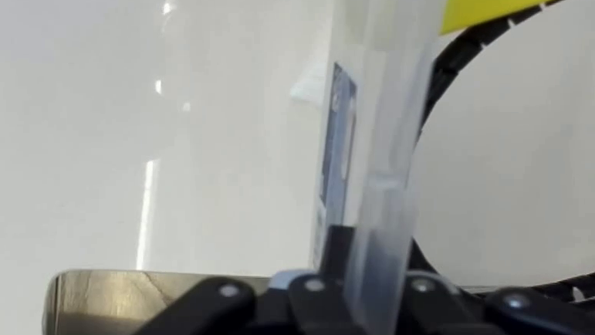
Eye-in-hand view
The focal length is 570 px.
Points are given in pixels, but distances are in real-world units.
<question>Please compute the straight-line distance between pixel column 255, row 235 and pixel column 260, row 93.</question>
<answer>I get 8.5 cm.</answer>
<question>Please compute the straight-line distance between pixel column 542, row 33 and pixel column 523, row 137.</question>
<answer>I get 6.5 cm.</answer>
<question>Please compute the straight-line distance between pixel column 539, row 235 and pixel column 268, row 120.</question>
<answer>I get 21.1 cm.</answer>
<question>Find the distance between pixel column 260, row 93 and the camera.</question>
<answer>Close to 32.5 cm.</answer>
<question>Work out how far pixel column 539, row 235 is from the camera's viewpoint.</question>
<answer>Depth: 40.6 cm.</answer>
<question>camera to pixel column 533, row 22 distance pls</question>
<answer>The camera is 37.1 cm from pixel column 533, row 22.</answer>
